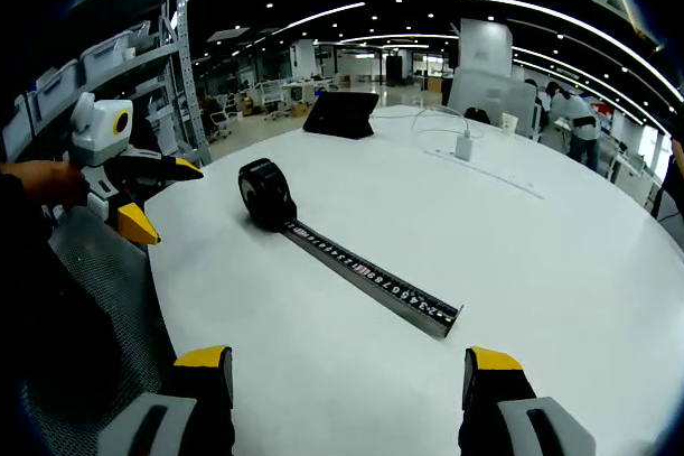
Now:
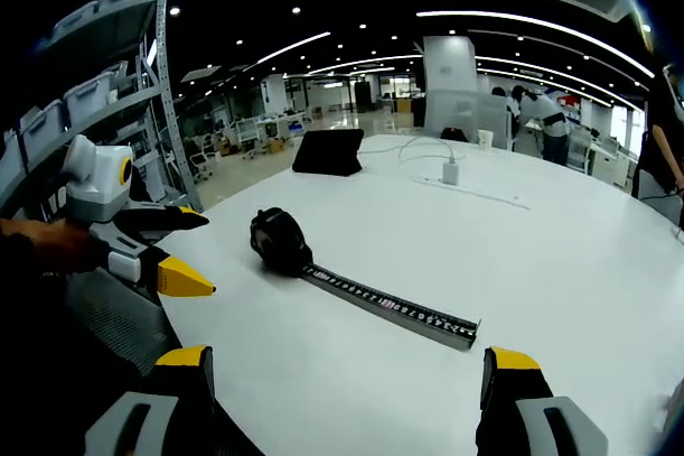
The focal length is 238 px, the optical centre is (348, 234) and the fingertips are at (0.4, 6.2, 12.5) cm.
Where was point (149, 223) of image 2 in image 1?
[142, 171]
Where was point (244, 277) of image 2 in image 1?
[228, 228]
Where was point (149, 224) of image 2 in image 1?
[143, 172]
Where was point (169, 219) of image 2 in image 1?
[165, 168]
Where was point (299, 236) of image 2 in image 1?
[282, 189]
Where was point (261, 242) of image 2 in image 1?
[246, 193]
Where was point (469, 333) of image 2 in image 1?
[447, 319]
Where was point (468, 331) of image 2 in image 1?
[446, 316]
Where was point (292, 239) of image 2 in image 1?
[275, 191]
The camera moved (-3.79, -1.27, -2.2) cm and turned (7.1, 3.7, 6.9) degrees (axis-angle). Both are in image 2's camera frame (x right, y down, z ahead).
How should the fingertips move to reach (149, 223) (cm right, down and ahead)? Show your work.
Same point in image 1: (142, 171)
Lens distortion: too large to triangulate
Depth by eye: about 19.6 cm
Right of the camera: about -22.1 cm
Down from the camera: about -1.2 cm
Offset = (right, down, depth) - fingertips = (-22.1, -1.2, 19.6) - (0.4, 6.2, 12.5) = (-22.5, -7.4, 7.1) cm
Would closing now pinch that exact spot? no
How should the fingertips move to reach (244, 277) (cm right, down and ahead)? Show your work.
Same point in image 1: (228, 228)
Lens distortion: too large to triangulate
Depth by eye: about 32.6 cm
Right of the camera: about -15.4 cm
Down from the camera: about 6.4 cm
Offset = (right, down, depth) - fingertips = (-15.4, 6.4, 32.6) - (0.4, 6.2, 12.5) = (-15.8, 0.2, 20.1) cm
Would closing now pinch that exact spot? no
